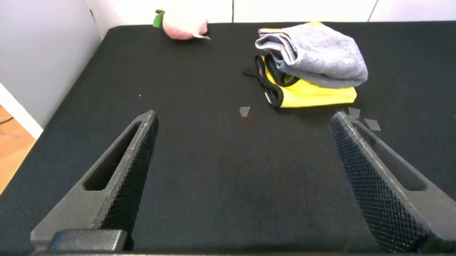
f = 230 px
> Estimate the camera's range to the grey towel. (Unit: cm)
39.7
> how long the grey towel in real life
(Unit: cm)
22.4
